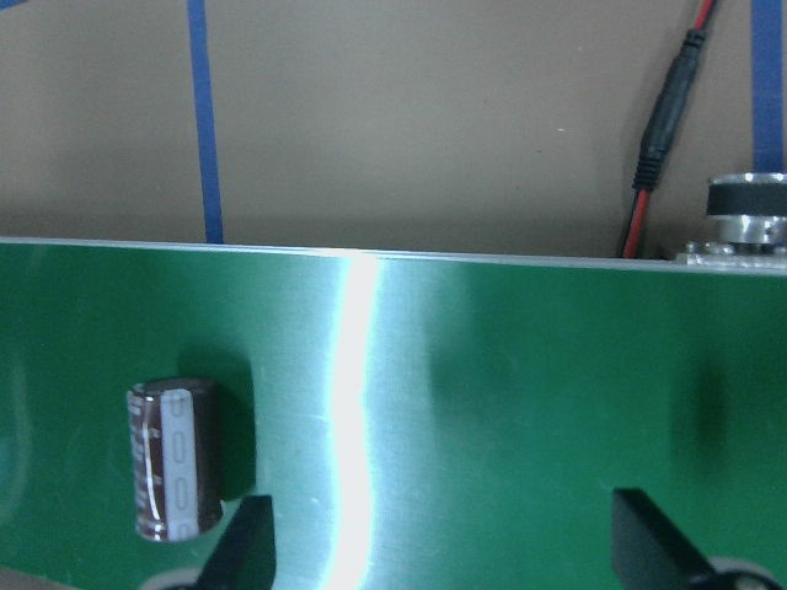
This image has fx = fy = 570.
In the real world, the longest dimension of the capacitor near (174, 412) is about 5.8 cm.
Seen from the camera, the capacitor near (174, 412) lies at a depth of 19.8 cm.
